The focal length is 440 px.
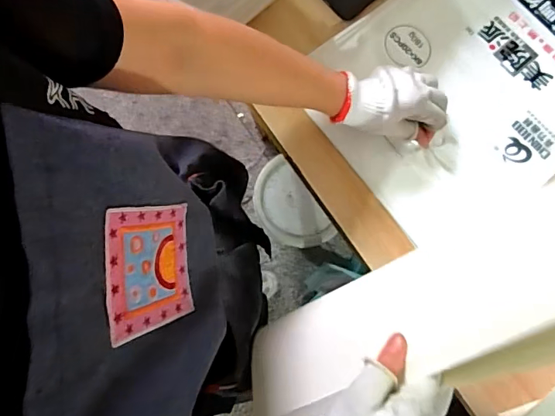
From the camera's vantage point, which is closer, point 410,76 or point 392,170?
point 410,76

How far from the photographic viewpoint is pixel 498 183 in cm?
52.6

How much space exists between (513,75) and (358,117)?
0.23 metres

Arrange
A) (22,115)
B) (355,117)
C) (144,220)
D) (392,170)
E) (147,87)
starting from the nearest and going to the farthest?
1. (22,115)
2. (144,220)
3. (147,87)
4. (355,117)
5. (392,170)

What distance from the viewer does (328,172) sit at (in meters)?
0.56

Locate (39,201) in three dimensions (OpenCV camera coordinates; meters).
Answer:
(-0.120, -0.004, 0.227)

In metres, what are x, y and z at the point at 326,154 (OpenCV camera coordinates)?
(0.063, -0.070, 0.559)

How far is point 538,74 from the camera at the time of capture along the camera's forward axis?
1.808ft

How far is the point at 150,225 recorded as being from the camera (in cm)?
30.6

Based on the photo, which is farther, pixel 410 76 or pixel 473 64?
pixel 473 64

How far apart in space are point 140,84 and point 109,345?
208mm

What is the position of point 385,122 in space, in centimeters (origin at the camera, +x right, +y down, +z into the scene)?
(12.8, -10.3, 51.4)

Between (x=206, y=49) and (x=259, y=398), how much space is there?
0.34 metres

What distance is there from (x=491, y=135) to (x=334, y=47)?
22.7 cm

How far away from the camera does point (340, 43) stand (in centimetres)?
54.9

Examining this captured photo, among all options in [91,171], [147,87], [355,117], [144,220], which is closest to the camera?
[91,171]

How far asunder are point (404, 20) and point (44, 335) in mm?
536

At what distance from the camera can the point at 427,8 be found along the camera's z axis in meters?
0.56

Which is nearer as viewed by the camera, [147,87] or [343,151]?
[147,87]

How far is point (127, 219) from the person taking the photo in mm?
286

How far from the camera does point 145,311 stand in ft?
0.98

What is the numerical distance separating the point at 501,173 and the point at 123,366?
1.522 feet

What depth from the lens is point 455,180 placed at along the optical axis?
0.53 meters
